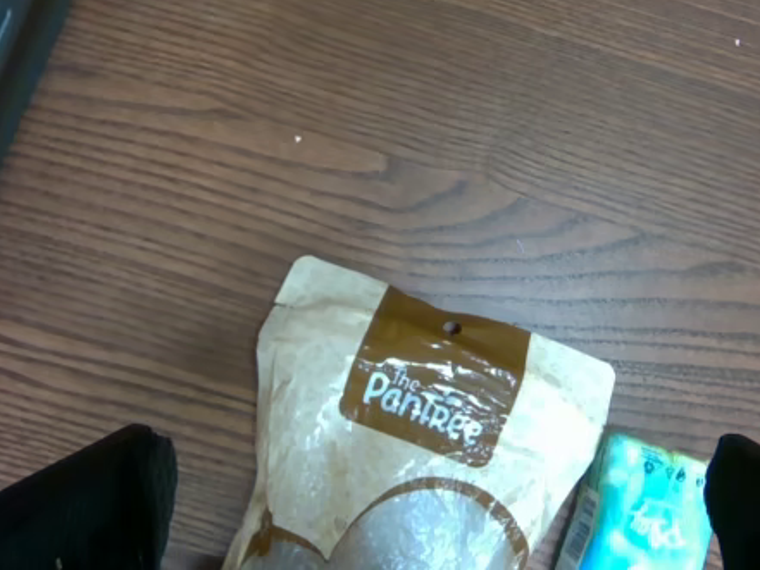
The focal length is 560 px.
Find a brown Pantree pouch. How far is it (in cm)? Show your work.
Location: (431, 412)
Edge pixels: (256, 409), (557, 509)
Apparent size = √((557 - 256)² + (509 - 409)²) = 317 px
True size ≈ 13.5 cm
Depth = focal length · true size / apparent size = 560 · 13.5 / 317 = 23.8 cm
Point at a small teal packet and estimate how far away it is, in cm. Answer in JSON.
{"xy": [638, 527], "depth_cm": 22.9}
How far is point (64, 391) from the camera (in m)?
0.241
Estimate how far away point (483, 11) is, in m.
0.290
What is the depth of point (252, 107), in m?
0.270
